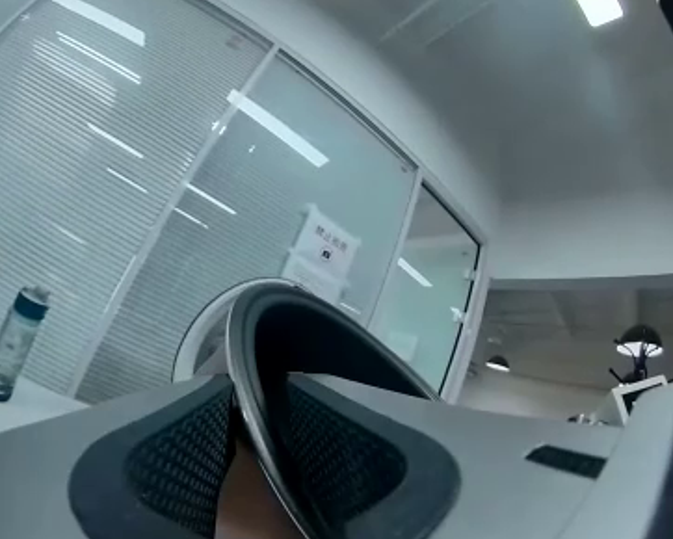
Compute the depth of the spot at pixel column 303, row 144 in camera coordinates. (Unit: cm)
Answer: 124.1 cm
Compute the depth of the spot at pixel column 303, row 203 in camera coordinates. (Unit: cm)
Answer: 124.0 cm
Compute the depth of the spot at pixel column 253, row 51 in camera coordinates. (Unit: cm)
Answer: 108.2 cm
Compute the depth of the spot at pixel column 67, row 337 in camera coordinates. (Unit: cm)
Answer: 66.3 cm
Compute the depth of the spot at pixel column 157, row 78 in camera coordinates. (Unit: cm)
Answer: 81.6 cm
Compute the depth of the spot at pixel column 203, row 236 in camera coordinates. (Unit: cm)
Answer: 96.7 cm
Straight-line distance, the spot at pixel column 67, row 337 to the spot at pixel column 303, row 144? (Unit: cm)
Answer: 126.6 cm
what depth is the spot at pixel column 184, row 283 at
(Unit: cm)
Answer: 92.8 cm
